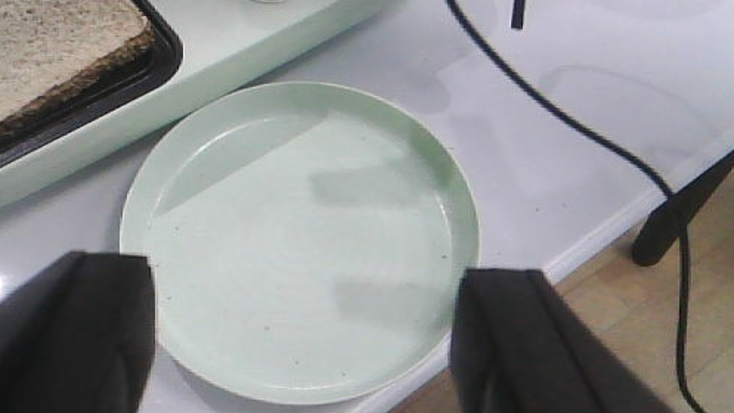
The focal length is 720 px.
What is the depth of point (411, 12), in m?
0.489
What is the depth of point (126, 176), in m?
0.410
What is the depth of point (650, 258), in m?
1.289
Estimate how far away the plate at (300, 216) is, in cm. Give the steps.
Actual size: about 17.9 cm
Edge pixels: (242, 91), (366, 392)
Size in the image = sqrt((366 - 242)^2 + (392 - 91)^2) = 326 px
Depth = focal length * actual size / size in the image = 720 * 17.9 / 326 = 39.5 cm
